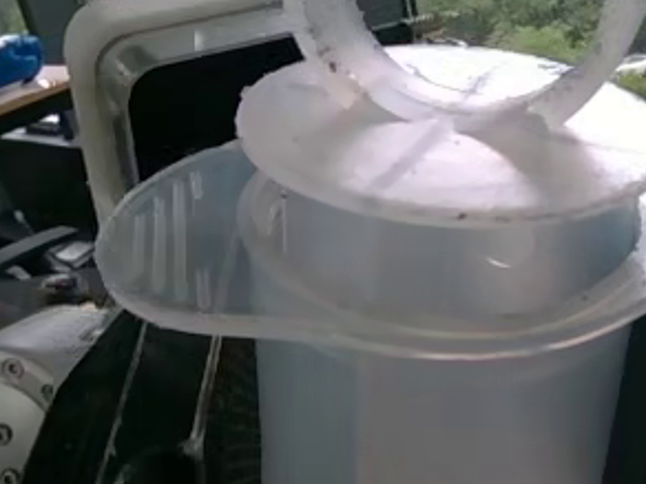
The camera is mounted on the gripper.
- Length of the straight line joining the spot at [286, 259] and the barrel near [436, 471]?
a: 3 millimetres
b: 5 millimetres
c: 10 millimetres
d: 21 millimetres
- d
- Length of the straight line joining the spot at [501, 116] and the spot at [191, 436]?
a: 35 millimetres
b: 16 millimetres
- a
- Length of the straight line joining the spot at [107, 436] and the spot at [204, 423], in mm?
- 7 millimetres.
- Length of the straight line joining the spot at [107, 261] and the spot at [642, 401]?
a: 48 millimetres
b: 77 millimetres
c: 124 millimetres
d: 30 millimetres
- a
- Please report the distance between the lens and the barrel near [436, 471].
a: 204 millimetres
b: 74 millimetres
c: 123 millimetres
- b
- How far from the camera would you say the spot at [642, 401] is?
a: 44 millimetres
b: 25 millimetres
c: 77 millimetres
d: 14 millimetres
- c
- What depth would a depth sensor at the camera report for the spot at [107, 436]?
a: 130 millimetres
b: 66 millimetres
- b
